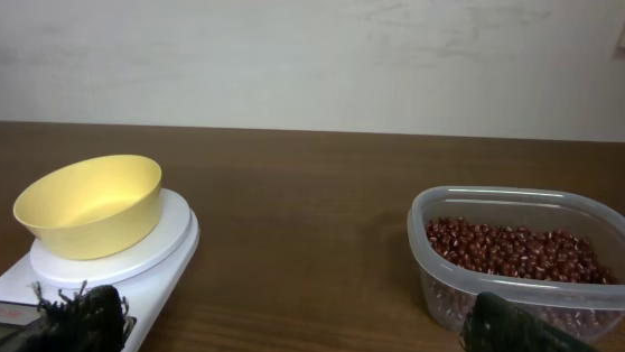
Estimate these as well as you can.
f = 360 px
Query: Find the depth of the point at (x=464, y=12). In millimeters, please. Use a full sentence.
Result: The estimated depth of the point at (x=464, y=12) from the camera is 519 millimeters.
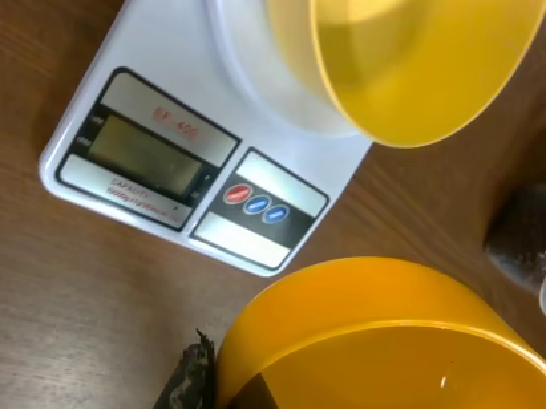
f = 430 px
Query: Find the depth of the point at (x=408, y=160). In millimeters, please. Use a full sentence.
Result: The estimated depth of the point at (x=408, y=160) from the camera is 317 millimeters.
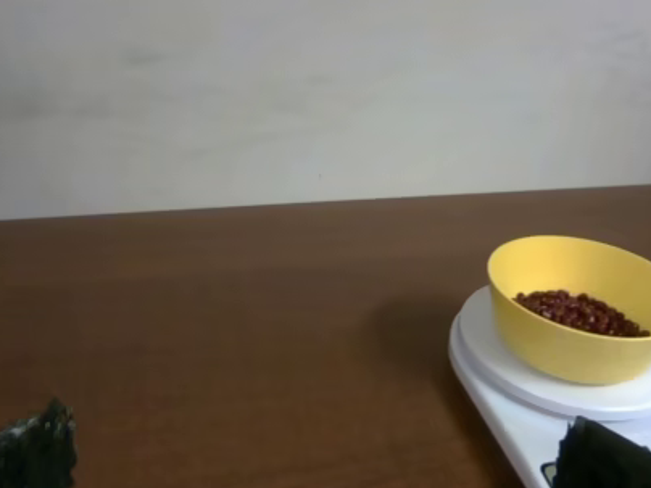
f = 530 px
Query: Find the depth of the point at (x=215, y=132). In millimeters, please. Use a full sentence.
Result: The estimated depth of the point at (x=215, y=132) from the camera is 583 millimeters.
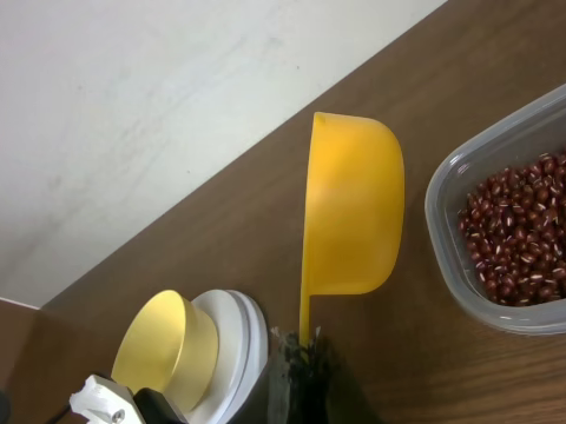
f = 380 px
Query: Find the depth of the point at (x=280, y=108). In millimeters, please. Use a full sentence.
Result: The estimated depth of the point at (x=280, y=108) from the camera is 554 millimeters.
